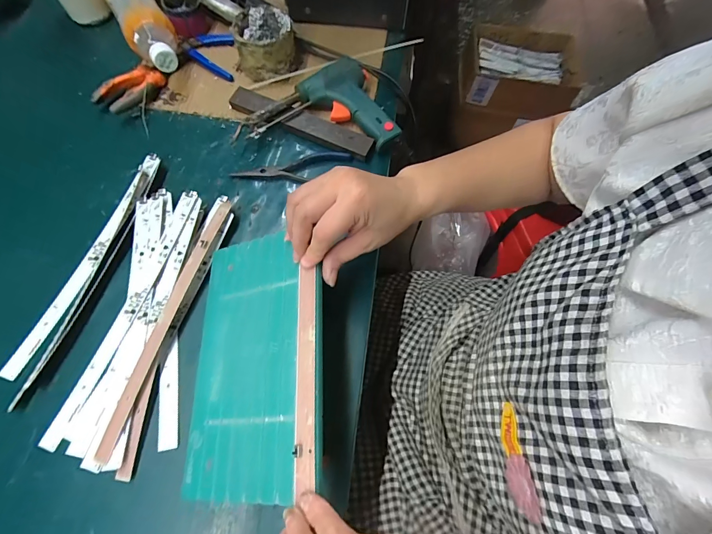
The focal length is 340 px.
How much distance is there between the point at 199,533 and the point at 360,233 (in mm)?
299

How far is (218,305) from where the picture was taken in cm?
35.6

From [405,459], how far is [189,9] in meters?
0.676

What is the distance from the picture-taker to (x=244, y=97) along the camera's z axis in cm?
47.6

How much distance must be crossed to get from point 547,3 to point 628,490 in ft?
7.162

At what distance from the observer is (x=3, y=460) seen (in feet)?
1.044

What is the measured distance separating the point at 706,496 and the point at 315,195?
0.921 feet

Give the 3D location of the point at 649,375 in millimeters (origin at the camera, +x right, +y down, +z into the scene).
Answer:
(151, 56, 177)

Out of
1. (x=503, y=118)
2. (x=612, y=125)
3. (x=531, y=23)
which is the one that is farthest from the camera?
(x=531, y=23)

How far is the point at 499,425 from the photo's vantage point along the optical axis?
10.42 inches

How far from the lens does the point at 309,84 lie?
1.480 ft

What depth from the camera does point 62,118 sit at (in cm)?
47.8

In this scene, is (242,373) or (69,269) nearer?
(242,373)

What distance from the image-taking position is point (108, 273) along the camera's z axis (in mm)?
386

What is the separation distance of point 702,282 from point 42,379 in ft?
1.714

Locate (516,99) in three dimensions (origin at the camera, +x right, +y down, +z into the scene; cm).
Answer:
(51.7, -53.8, 110.3)

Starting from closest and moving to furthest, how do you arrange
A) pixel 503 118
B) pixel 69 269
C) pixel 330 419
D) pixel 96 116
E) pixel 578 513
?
1. pixel 578 513
2. pixel 330 419
3. pixel 69 269
4. pixel 96 116
5. pixel 503 118

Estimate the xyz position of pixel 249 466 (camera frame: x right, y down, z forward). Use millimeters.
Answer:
(-87, 163, 281)

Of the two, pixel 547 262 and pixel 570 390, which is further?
pixel 547 262

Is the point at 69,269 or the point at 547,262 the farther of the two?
the point at 69,269

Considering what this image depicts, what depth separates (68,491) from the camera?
31.1 cm

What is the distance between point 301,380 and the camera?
279mm

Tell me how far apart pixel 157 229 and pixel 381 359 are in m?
0.331
